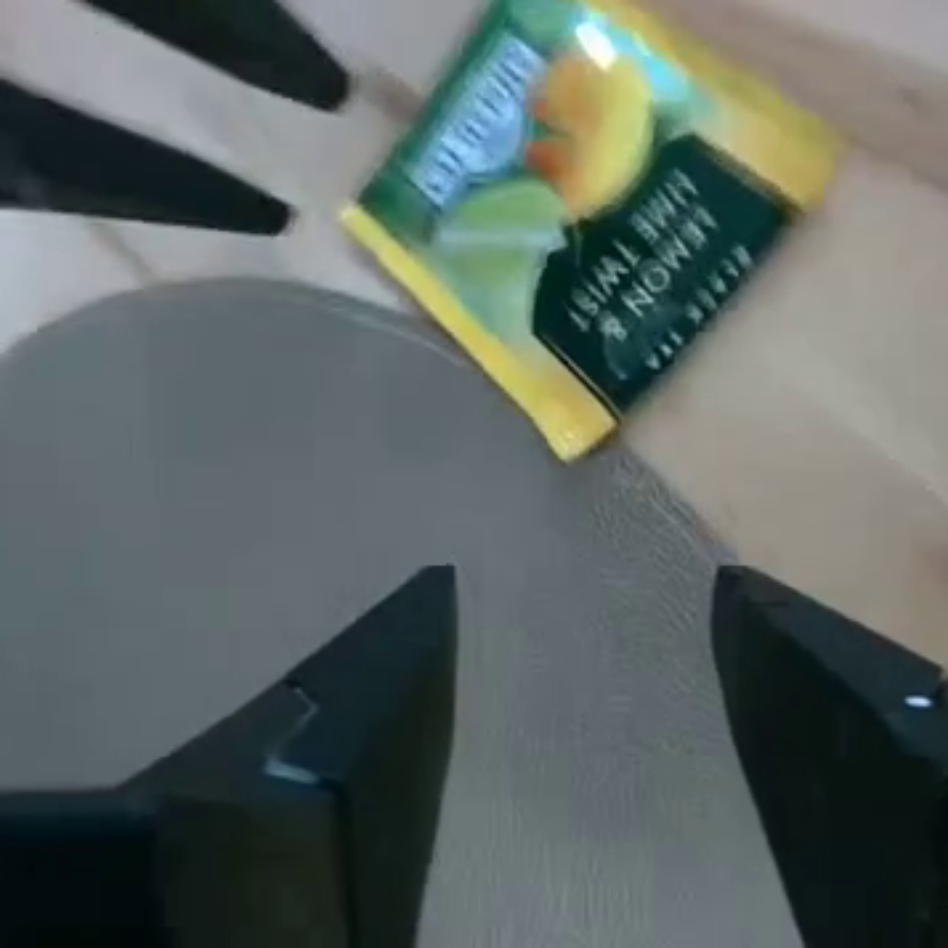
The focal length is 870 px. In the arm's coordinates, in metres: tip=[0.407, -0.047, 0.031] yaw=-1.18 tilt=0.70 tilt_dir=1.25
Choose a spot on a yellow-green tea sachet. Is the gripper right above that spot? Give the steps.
Yellow-green tea sachet: pixel (606, 168)
Spot straight below the gripper: (706, 595)
Gap right in the image ≈ -0.017 m
Gap up in the image ≈ 0.075 m
Image right, in the arm's axes = (cos(yaw), sin(yaw)) = (cos(-1.18), sin(-1.18)) = (0.381, -0.925)
Image up, in the arm's axes = (-sin(yaw), cos(yaw)) = (0.925, 0.381)
Move = gap right × image right + gap up × image up = -0.017 × (0.381, -0.925) + 0.075 × (0.925, 0.381) = (0.063, 0.044) m
Goal = tip + move = (0.407, -0.047) + (0.063, 0.044) = (0.470, -0.003) m
Distance to move = √(0.063² + 0.044²) = 0.077 m
Lined up (within 0.02 m)? 0.077 ≥ 0.02, so no
